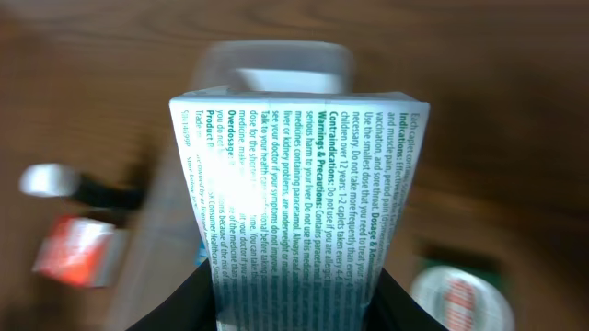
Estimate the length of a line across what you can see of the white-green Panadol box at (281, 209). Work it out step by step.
Physical span ~ 4.8 cm
Edges: (194, 209), (401, 209)
Apparent span = 401 - 194 = 207 px
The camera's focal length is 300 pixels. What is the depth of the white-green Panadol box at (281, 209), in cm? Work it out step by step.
Distance from the camera = focal length * physical span / apparent span = 300 * 4.8 / 207 = 7.0 cm
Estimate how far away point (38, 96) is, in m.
0.517
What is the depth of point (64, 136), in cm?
46.2
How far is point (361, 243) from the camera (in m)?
0.070
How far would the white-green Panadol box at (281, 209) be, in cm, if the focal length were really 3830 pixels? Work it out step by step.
Distance from the camera = focal length * physical span / apparent span = 3830 * 4.8 / 207 = 88.8 cm
